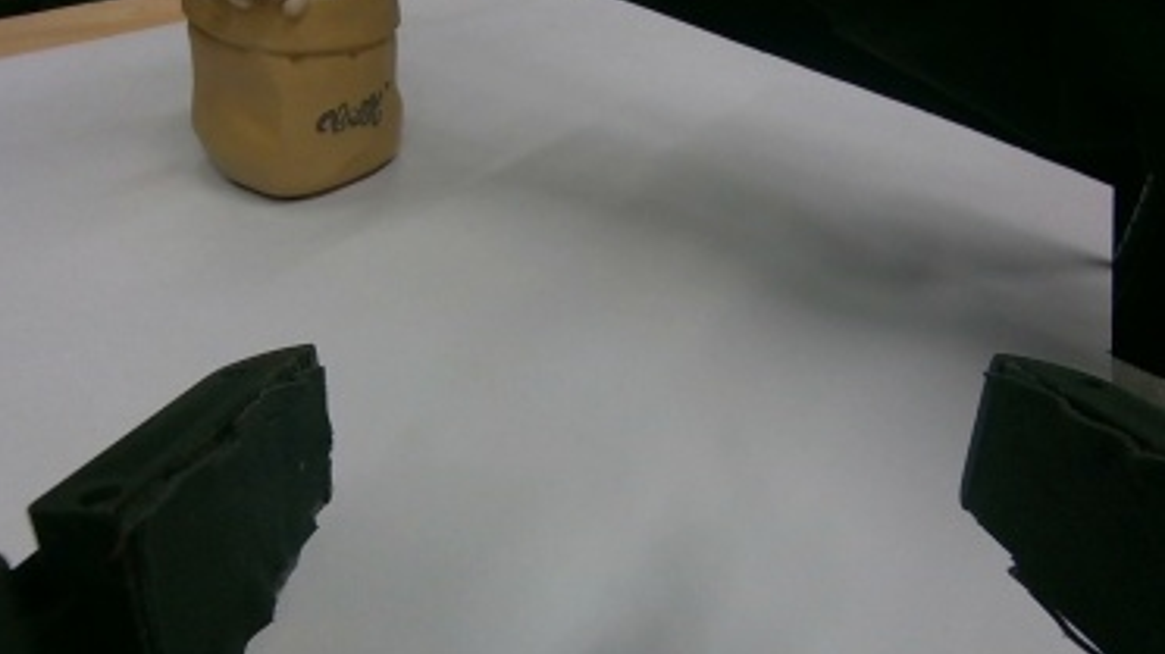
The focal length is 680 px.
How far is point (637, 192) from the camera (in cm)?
33.2
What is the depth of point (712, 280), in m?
0.29
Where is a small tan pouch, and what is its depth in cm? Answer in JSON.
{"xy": [292, 95], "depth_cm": 25.1}
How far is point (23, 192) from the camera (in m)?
0.26
